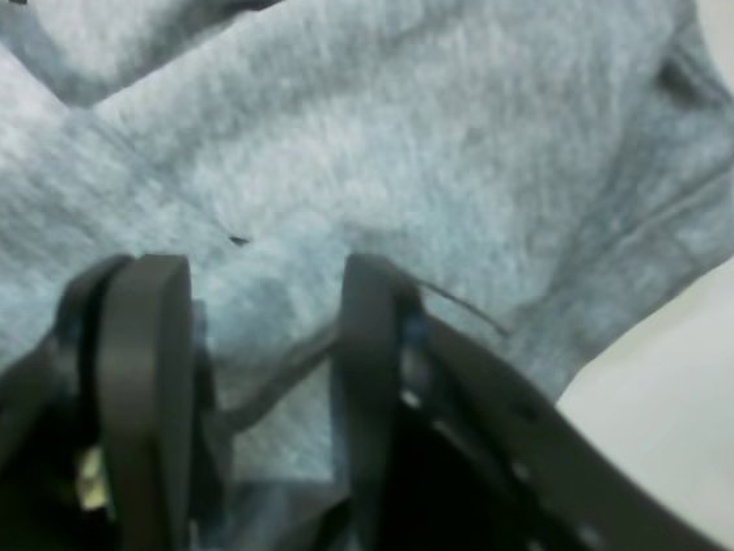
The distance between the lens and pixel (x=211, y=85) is 15.9 cm.
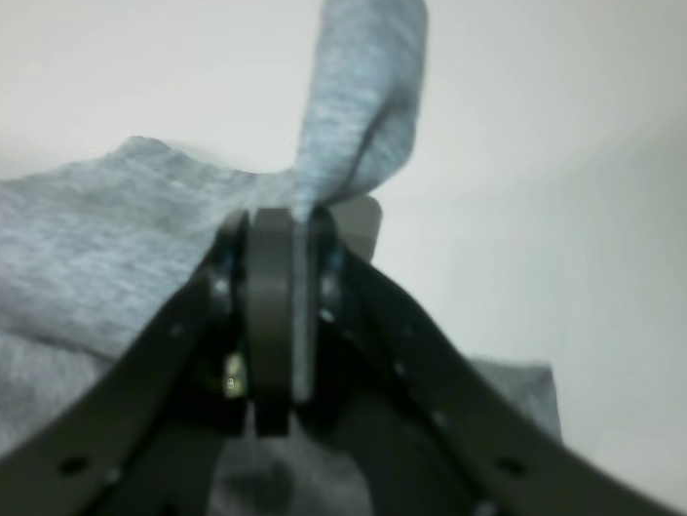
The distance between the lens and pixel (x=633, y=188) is 21.0 cm.
